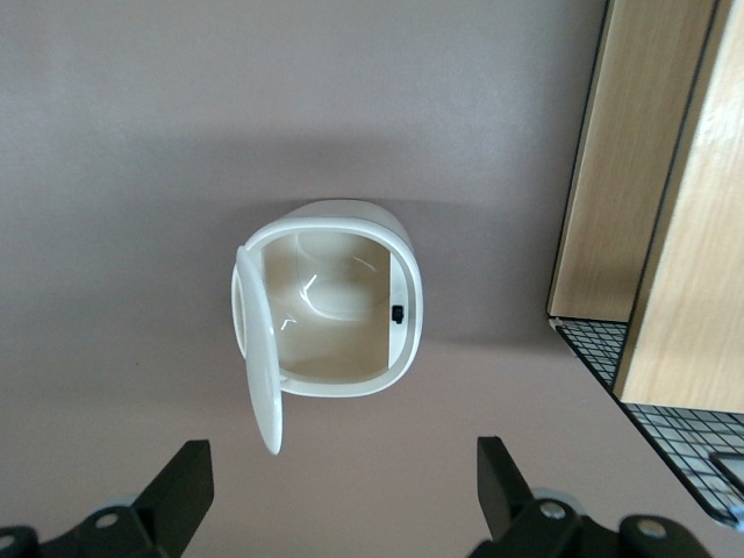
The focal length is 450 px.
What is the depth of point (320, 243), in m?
0.425
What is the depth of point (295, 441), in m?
0.504
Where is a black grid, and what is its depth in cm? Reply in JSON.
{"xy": [686, 435], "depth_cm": 26.7}
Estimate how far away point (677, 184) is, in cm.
24.8
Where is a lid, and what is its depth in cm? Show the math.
Location: (257, 348)
Endpoints: (239, 248), (277, 453)
Size in pixels = √((277 − 239)² + (453 − 248)²) = 208 px
Real size ≈ 12.2 cm
Depth = focal length × real size / size in pixels = 450 × 12.2 / 208 = 26.4 cm
